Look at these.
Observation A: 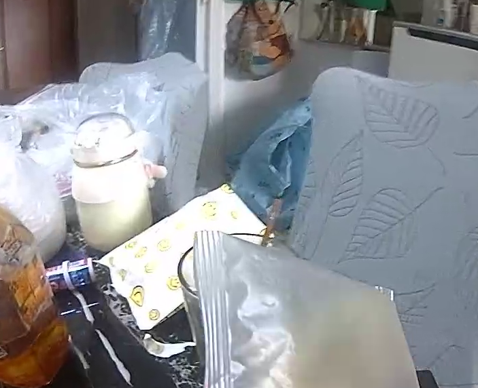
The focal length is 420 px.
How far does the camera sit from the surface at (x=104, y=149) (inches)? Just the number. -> 18.0
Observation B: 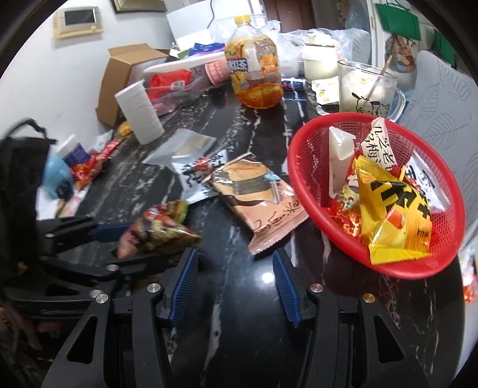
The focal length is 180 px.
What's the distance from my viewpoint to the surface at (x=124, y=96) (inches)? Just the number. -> 10.1
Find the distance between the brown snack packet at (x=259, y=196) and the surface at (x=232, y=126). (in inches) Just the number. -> 7.5
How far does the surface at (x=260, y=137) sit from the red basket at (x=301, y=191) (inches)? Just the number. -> 6.9
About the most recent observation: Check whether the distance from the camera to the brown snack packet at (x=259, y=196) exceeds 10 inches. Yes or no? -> no
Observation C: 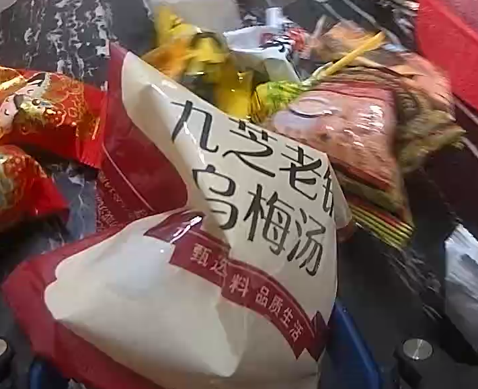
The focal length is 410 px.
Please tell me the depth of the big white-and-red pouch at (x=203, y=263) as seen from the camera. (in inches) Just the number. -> 3.0
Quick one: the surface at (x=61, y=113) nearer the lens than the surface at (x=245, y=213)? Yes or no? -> no
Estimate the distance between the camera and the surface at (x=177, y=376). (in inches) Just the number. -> 2.9
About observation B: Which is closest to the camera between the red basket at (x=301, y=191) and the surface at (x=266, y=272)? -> red basket at (x=301, y=191)
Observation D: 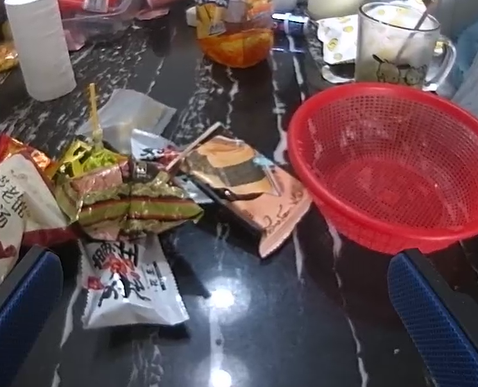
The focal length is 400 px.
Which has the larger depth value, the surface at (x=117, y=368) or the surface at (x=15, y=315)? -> surface at (x=117, y=368)
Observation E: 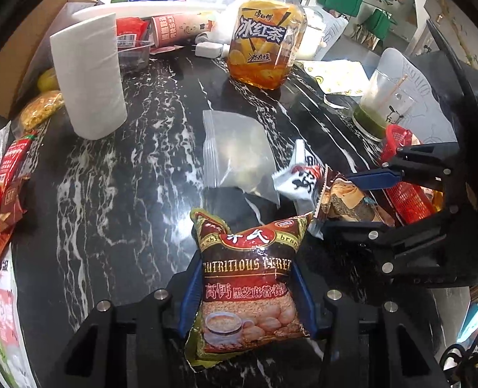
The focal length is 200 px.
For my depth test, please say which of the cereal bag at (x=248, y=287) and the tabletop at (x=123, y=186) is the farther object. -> tabletop
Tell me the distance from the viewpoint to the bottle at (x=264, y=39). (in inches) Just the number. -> 8.4
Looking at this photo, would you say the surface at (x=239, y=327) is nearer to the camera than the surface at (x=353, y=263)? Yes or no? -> yes
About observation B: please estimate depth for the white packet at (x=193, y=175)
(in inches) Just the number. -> 7.8
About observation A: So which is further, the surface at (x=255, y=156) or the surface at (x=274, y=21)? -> surface at (x=274, y=21)
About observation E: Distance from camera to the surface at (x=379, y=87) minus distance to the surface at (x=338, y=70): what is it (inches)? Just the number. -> -4.6
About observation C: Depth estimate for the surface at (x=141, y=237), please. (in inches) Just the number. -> 3.1
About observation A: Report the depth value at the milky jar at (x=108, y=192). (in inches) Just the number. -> 18.5
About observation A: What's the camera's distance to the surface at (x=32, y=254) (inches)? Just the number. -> 11.9
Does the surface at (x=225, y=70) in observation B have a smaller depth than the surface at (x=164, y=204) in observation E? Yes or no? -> no
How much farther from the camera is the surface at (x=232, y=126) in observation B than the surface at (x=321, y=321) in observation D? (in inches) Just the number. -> 2.4
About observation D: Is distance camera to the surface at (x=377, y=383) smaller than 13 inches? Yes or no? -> yes
